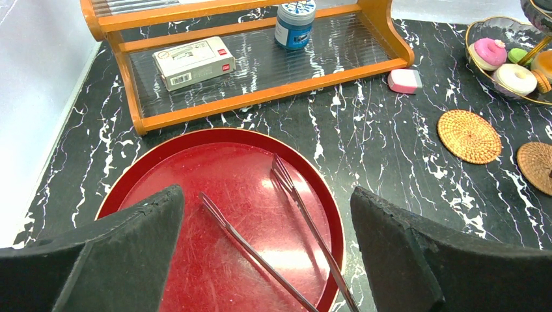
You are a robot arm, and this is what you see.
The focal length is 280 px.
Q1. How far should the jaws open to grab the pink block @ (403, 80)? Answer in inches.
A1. 2.3

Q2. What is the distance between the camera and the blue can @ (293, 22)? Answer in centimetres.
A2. 46.6

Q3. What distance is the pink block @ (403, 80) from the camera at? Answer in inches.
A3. 19.5

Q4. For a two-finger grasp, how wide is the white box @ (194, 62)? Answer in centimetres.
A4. 6.1

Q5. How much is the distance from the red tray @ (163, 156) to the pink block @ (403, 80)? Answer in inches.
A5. 16.6

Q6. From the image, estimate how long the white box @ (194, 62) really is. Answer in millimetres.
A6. 111

